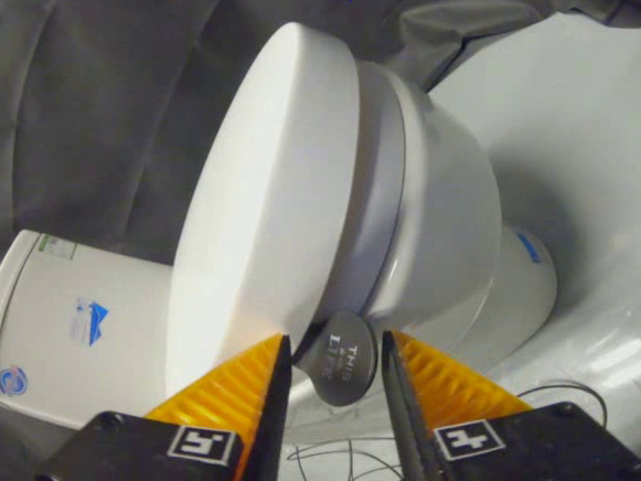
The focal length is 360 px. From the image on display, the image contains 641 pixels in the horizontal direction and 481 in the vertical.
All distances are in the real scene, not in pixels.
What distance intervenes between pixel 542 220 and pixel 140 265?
2.255 ft

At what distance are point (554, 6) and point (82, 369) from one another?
112.6 centimetres

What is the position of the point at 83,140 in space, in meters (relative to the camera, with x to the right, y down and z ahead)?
(-0.651, -0.282, 0.770)

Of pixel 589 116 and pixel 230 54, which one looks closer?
pixel 589 116

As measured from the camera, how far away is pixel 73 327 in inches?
16.28

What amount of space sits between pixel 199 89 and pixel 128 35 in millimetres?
260

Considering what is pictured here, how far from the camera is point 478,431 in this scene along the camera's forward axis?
7.2cm

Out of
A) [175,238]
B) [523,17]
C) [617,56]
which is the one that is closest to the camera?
[617,56]

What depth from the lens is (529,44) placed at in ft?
1.837

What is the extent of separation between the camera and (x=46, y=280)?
0.437 m

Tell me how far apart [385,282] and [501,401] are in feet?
0.310

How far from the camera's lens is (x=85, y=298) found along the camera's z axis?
0.461 m

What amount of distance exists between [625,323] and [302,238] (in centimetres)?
46.5

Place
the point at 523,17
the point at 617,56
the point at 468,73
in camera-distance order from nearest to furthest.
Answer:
the point at 617,56 → the point at 523,17 → the point at 468,73

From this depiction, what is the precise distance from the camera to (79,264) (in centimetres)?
50.0

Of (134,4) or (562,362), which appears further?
(134,4)

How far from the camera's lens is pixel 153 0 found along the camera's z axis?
1.881 feet

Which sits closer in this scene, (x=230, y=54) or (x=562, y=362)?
(x=562, y=362)

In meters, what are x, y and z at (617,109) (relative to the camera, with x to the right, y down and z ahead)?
(0.478, -0.220, 0.380)

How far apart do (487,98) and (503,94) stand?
0.162 feet

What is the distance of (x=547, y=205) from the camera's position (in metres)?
0.494

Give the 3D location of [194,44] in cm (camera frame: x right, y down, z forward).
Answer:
(-31.8, -53.3, 70.0)

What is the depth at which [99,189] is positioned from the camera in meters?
0.893
